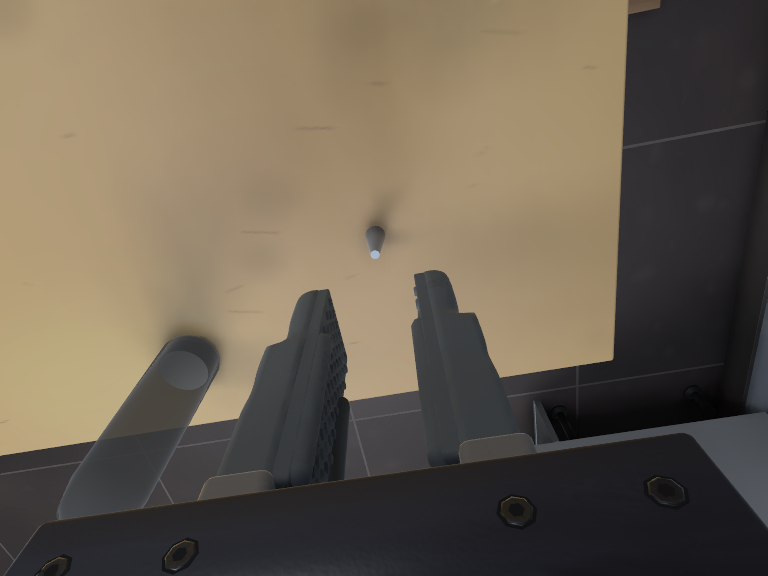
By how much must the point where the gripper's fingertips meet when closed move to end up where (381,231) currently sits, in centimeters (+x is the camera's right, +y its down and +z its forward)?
(0.0, -3.7, 7.1)

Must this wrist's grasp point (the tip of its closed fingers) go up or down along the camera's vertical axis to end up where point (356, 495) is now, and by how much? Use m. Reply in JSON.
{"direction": "down", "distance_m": 0.018}

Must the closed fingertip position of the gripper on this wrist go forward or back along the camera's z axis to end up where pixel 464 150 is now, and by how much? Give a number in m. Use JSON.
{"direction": "forward", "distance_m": 0.058}

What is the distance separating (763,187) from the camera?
3.146 ft

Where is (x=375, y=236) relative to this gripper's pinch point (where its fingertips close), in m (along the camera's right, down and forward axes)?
(-0.002, -0.034, 0.064)

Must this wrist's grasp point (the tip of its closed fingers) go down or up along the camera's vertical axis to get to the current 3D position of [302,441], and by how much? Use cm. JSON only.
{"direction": "down", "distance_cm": 2.0}

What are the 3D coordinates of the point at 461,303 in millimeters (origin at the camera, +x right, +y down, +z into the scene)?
(41, 8, 246)

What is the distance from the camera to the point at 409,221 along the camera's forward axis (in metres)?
0.226

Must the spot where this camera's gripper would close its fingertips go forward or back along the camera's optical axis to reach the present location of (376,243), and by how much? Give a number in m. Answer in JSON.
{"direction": "forward", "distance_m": 0.058}

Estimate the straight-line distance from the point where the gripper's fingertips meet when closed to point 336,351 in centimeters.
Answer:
2.1

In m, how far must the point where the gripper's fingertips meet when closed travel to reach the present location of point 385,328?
0.100

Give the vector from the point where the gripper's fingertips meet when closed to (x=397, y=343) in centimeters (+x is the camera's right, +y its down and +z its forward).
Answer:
(0.9, 2.1, 10.4)

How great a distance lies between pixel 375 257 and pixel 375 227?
0.024 metres

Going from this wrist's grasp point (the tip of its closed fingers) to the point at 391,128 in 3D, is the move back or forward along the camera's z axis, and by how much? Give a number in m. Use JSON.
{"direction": "forward", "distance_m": 0.053}

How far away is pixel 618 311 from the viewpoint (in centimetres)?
111.4

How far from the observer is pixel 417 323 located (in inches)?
4.71

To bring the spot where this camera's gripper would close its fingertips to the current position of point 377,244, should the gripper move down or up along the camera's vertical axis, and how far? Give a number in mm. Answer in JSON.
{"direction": "up", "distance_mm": 30}

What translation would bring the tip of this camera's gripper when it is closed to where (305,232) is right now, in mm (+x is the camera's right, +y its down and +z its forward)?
(-37, -37, 74)
